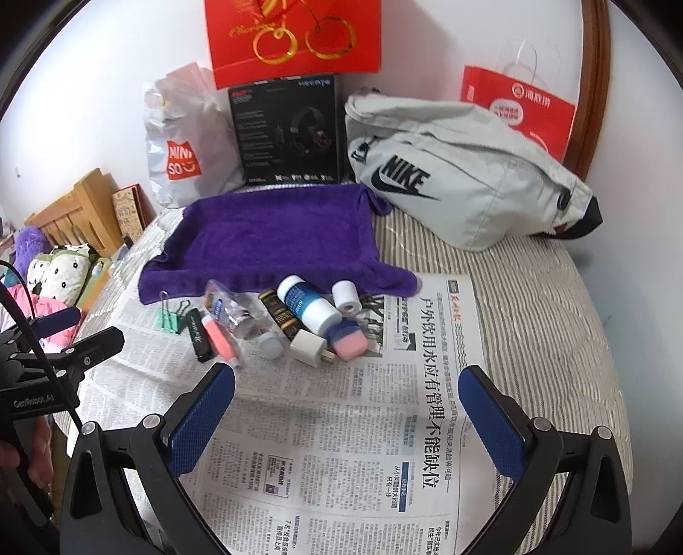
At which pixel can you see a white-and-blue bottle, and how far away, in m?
(307, 307), 0.272 m

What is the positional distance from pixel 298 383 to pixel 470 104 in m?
0.436

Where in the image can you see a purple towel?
(265, 238)

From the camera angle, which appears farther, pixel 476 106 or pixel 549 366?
pixel 476 106

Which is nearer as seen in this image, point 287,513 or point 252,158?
point 287,513

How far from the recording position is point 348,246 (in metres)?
0.375

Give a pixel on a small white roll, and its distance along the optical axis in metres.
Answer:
(347,296), 0.287 metres

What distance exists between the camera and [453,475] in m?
0.180

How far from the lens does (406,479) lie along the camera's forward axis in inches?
7.21

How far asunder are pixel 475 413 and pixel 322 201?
0.417 m

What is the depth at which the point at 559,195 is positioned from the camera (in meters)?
0.259

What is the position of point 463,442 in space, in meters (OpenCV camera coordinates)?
(0.109, 0.143, 0.199)

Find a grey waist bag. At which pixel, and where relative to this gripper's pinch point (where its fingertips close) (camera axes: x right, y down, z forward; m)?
(461,175), offset (0.153, -0.192, 0.175)

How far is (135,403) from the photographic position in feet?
0.688

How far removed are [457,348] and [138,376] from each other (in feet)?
1.239

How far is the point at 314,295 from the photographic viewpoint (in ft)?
0.925

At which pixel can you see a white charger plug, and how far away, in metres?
[307,347], 0.249 metres

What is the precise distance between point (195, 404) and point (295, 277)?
0.234m

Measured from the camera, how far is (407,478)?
0.183 metres

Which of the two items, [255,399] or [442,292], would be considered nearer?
[255,399]

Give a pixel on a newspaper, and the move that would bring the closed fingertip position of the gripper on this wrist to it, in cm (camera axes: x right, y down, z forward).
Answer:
(341, 427), offset (-0.6, 8.6, 8.4)

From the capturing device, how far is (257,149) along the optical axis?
45.8 centimetres

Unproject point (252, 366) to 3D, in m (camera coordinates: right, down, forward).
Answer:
(-0.102, 0.082, 0.261)
